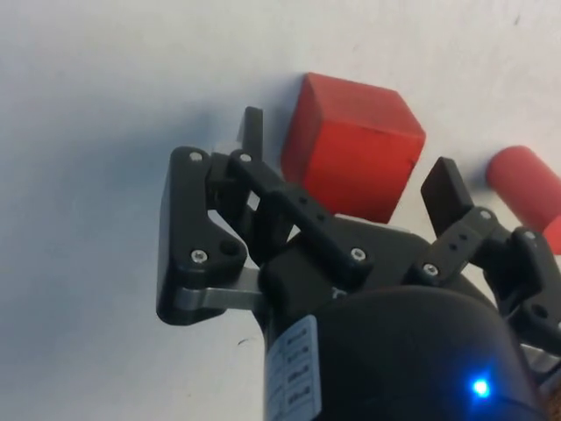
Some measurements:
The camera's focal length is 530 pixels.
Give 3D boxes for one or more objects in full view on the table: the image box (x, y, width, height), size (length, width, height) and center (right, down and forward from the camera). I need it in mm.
red cube: [281, 74, 144, 149]; [47, 47, 54]; [30, -33, 254] mm

